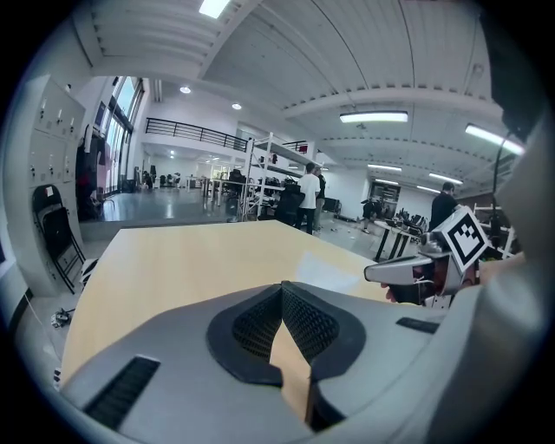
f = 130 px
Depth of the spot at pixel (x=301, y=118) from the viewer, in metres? 2.557 m
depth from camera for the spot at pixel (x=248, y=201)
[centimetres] 263.6 cm
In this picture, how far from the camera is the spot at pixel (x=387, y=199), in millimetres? 4635 mm
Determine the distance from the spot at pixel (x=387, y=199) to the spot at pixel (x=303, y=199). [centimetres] 480.0 cm
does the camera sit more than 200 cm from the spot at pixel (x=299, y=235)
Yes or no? no
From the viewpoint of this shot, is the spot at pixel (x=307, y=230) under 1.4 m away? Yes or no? no
